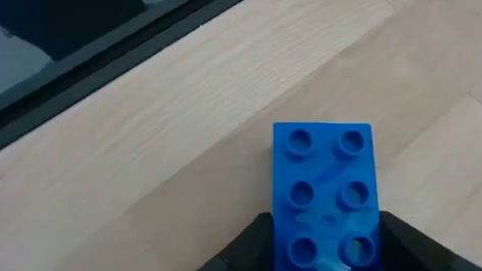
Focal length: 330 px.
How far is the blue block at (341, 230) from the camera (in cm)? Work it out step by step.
Actual span ≈ 3.0 cm
Opposite edges: (274, 232), (380, 230)
Span in the image = √((380 − 274)² + (232 − 230)²) = 106 px
Distance = focal length × actual span ÷ span in the image = 330 × 3.0 ÷ 106 = 9.3 cm
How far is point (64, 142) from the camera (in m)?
0.118
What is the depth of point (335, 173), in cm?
10.0
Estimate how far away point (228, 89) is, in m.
0.130
